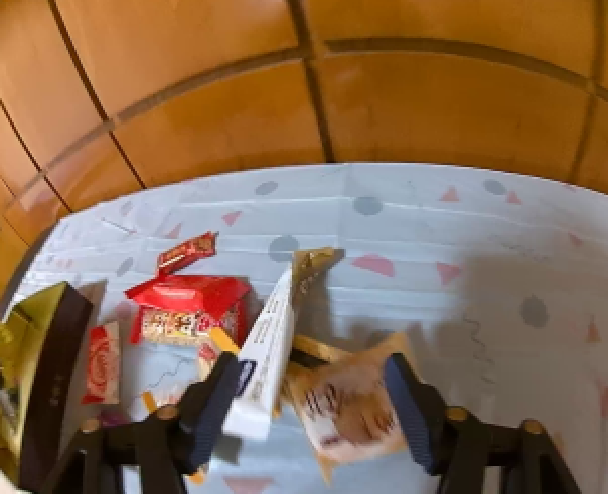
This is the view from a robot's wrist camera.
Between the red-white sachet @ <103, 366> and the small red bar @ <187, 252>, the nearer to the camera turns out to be the red-white sachet.
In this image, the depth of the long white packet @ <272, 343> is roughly 0.17m.
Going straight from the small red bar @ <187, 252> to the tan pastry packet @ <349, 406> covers 0.23m.
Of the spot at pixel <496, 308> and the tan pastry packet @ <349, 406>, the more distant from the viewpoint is the spot at pixel <496, 308>.
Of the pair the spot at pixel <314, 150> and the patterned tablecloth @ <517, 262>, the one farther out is the spot at pixel <314, 150>.
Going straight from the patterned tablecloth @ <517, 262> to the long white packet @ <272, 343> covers 0.23m.
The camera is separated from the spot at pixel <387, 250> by 0.25m.
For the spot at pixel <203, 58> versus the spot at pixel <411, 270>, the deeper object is the spot at pixel <203, 58>.
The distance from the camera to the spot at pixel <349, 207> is 0.29m.
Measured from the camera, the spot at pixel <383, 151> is 0.36m away.
